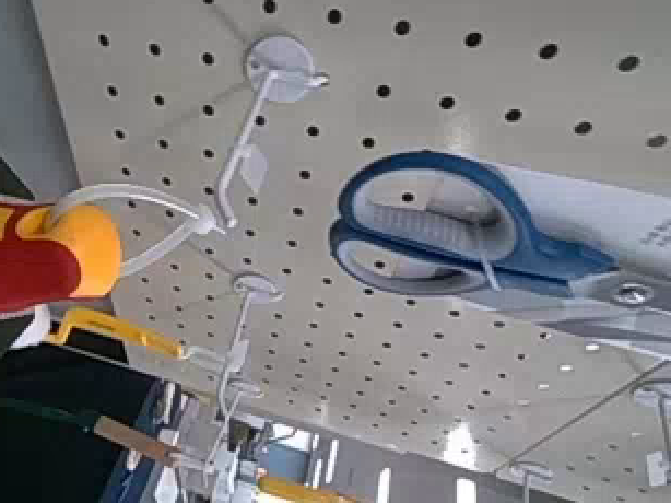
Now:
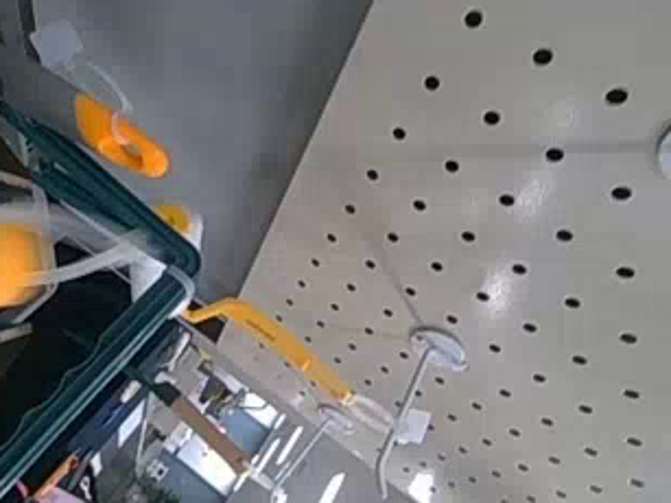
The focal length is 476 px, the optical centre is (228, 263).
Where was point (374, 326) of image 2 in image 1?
[211, 292]
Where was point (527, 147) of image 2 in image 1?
[191, 112]
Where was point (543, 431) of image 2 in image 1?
[362, 324]
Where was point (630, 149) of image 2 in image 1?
[241, 90]
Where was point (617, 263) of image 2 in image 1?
[296, 170]
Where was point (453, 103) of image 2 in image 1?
[133, 100]
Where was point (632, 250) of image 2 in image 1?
[295, 157]
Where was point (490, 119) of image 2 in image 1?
[159, 101]
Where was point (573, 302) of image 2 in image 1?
[299, 211]
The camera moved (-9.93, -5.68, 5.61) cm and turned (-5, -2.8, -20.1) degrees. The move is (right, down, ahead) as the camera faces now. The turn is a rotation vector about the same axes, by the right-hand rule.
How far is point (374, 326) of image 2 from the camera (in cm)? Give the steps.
Same point in image 1: (211, 292)
Lens distortion: small
With the camera's turn undone = (211, 292) rotated by (5, 2.8, 20.1) degrees = (232, 248)
Disparity in x = 232 - 374 = -142 px
Pixels from centre = 232 - 228 = 4 px
Depth = (focal length * move right - pixels from centre * move ahead) / disparity = (476 * (-9.93) - 4 * 5.61) / (-142) = (-4726.68 - 22.44) / (-142) = -4749.12 / (-142) = 33.4 cm
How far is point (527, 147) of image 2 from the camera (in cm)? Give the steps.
Same point in image 1: (191, 112)
Lens distortion: small
With the camera's turn undone = (191, 112) rotated by (5, 2.8, 20.1) degrees = (276, 66)
Disparity in x = 276 - 527 = -251 px
Pixels from centre = 276 - 228 = 48 px
Depth = (focal length * move right - pixels from centre * move ahead) / disparity = (476 * (-9.93) - 48 * 5.61) / (-251) = (-4726.68 - 269.28) / (-251) = -4995.96 / (-251) = 19.9 cm
